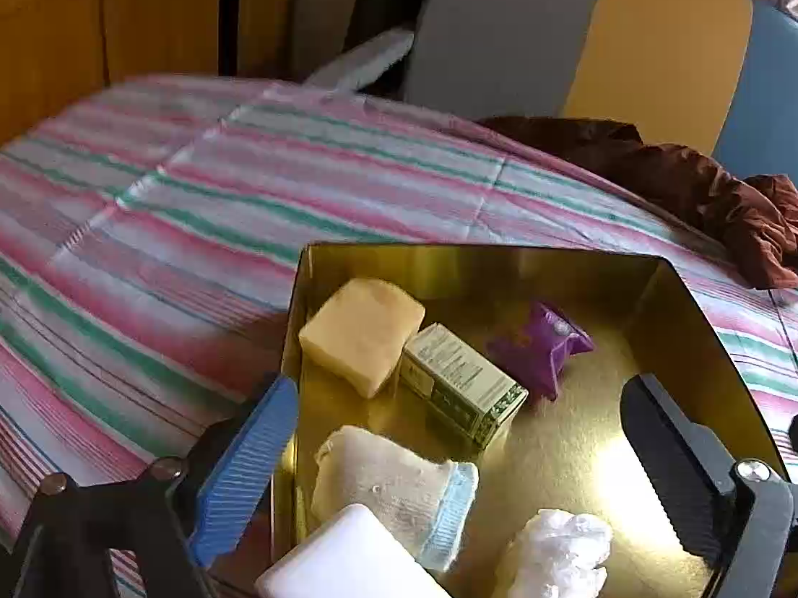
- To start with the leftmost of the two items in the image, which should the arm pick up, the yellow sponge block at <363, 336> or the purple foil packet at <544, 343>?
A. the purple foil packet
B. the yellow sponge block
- B.
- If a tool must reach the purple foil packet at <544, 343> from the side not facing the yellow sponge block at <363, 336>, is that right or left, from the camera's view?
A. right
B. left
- A.
